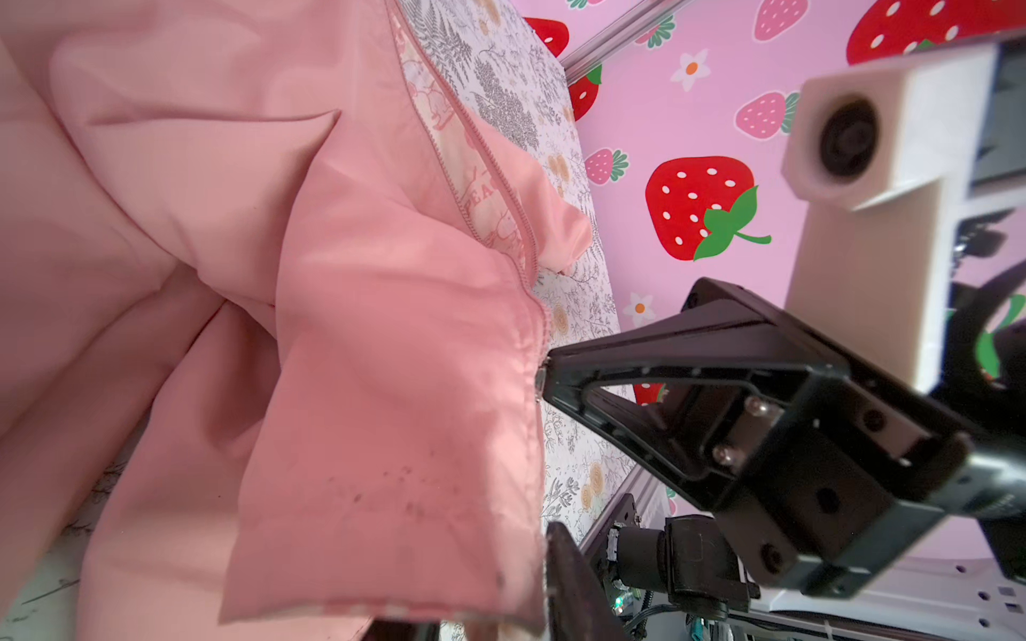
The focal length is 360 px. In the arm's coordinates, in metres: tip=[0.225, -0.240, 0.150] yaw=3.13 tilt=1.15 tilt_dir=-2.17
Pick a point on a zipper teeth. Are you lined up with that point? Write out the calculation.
Zipper teeth: pixel (450, 96)
Spot straight below the gripper: (495, 544)
Offset right in the image ≈ 0.047 m (measured parallel to the ground, though from here the point appears left of the landing spot)
Offset up in the image ≈ 0.288 m
Image right, in the arm's axes = (cos(yaw), sin(yaw)) = (cos(3.13), sin(3.13)) = (-1.000, 0.012)
Image up, in the arm's axes = (-sin(yaw), cos(yaw)) = (-0.012, -1.000)
Move = offset right · image right + offset up · image up = 0.047 · (-1.000, 0.012) + 0.288 · (-0.012, -1.000) = (-0.050, -0.287) m
Target = tip + move = (0.225, -0.240) + (-0.050, -0.287) = (0.175, -0.527) m
Distance to move = √((-0.050)² + (-0.287)²) = 0.291 m
Lined up (within 0.02 m)? 0.291 ≥ 0.02, so no
